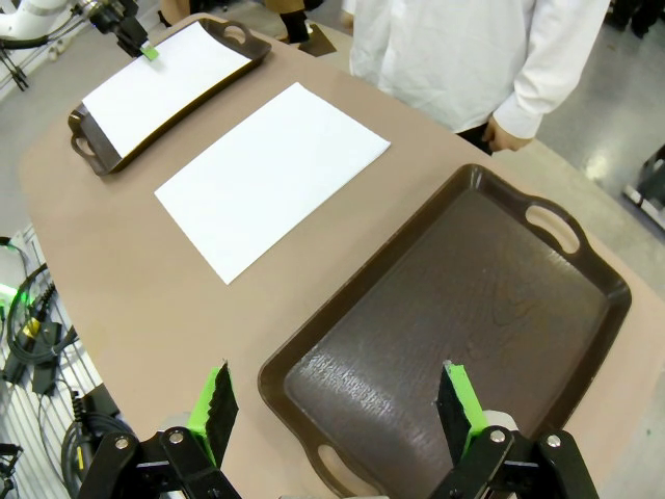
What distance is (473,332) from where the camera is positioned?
15.56 inches

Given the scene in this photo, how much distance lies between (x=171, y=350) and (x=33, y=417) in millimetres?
464

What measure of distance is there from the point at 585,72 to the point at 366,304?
8.078 feet

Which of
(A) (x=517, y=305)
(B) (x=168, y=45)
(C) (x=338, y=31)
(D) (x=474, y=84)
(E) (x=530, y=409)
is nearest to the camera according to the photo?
(E) (x=530, y=409)

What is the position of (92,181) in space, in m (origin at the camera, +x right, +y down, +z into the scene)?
(-0.428, -0.143, 0.557)

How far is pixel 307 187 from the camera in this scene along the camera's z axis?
1.635ft

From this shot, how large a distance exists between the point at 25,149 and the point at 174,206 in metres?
2.747

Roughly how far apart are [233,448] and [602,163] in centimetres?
199.9

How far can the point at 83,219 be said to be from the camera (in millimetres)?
525

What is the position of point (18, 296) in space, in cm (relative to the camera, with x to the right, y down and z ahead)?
(-70.1, 7.7, 61.3)

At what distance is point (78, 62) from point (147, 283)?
11.123 ft

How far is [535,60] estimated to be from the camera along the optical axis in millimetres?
459

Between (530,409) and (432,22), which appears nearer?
(530,409)

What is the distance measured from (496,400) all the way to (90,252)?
23.38 inches

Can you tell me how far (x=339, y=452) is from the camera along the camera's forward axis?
1.171 ft

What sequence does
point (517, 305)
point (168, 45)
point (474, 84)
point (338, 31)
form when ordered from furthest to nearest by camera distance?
point (338, 31)
point (168, 45)
point (474, 84)
point (517, 305)

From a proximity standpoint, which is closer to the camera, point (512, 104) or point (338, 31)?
point (512, 104)

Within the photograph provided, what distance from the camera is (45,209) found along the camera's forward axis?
55.0 centimetres

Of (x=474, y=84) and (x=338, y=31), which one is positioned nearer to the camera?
(x=474, y=84)

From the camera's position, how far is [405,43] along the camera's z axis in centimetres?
53.3

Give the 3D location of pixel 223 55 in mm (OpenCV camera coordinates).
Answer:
(-221, -411, 646)

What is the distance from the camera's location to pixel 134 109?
61.3 centimetres

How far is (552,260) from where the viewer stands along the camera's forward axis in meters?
0.419
